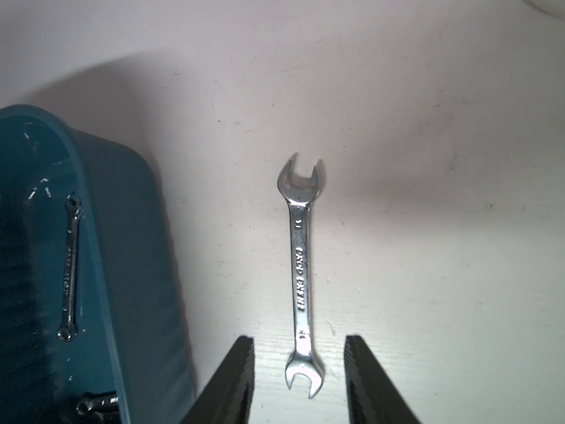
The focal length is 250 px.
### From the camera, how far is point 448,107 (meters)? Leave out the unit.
0.142

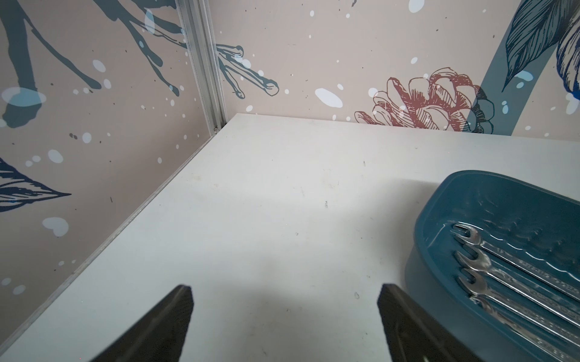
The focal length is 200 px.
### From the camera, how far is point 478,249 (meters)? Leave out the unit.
0.224

